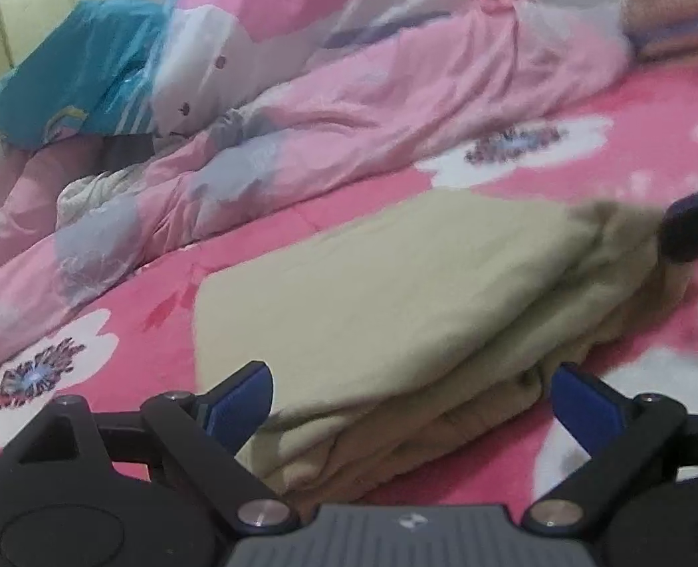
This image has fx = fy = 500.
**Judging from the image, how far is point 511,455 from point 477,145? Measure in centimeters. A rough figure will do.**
52 cm

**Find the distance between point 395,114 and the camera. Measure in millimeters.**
687 mm

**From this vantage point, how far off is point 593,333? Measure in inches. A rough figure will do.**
7 in

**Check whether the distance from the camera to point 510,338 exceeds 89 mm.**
yes

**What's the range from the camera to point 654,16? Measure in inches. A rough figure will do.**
24 in

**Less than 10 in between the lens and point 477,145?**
no

